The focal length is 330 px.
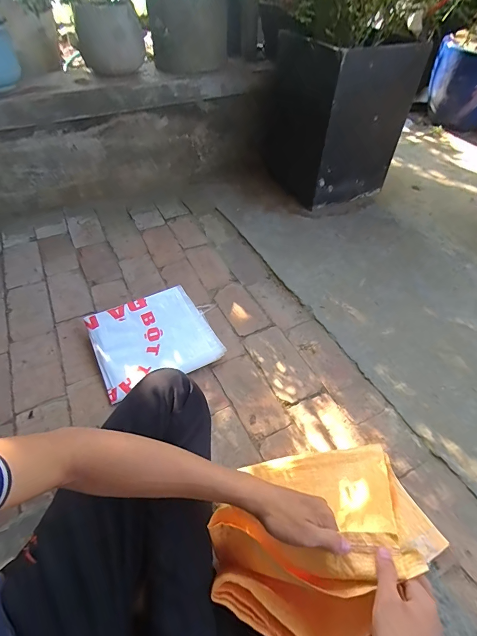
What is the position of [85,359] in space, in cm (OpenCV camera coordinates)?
(-36.5, 10.1, 79.9)

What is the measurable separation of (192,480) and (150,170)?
1217 millimetres

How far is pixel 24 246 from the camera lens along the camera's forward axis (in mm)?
1085

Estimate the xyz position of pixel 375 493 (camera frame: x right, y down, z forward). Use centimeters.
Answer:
(19.6, 25.2, 47.3)

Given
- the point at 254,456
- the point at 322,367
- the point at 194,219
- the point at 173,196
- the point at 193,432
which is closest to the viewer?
the point at 193,432

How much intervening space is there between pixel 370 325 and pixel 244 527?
1.943 feet

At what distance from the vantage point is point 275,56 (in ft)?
3.866

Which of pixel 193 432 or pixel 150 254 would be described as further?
pixel 150 254

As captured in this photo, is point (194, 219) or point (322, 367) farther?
point (194, 219)

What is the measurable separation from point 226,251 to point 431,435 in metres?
0.753

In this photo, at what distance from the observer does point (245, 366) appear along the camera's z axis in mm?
787

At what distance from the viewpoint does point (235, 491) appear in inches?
15.77

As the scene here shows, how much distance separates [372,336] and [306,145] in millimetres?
765

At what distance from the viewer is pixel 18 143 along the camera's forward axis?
3.429 feet

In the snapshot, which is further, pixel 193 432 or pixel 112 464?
pixel 193 432

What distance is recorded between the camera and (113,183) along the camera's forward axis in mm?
1288

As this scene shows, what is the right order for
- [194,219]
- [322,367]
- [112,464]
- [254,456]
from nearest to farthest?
1. [112,464]
2. [254,456]
3. [322,367]
4. [194,219]

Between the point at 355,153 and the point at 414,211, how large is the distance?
14.08 inches

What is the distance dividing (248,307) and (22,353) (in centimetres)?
57.6

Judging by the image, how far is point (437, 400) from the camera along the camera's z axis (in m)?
0.720

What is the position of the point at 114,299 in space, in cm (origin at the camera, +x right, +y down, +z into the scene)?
(-35.0, -5.0, 94.8)

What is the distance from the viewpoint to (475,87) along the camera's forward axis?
1.667 meters

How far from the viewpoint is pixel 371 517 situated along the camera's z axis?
44.8 cm
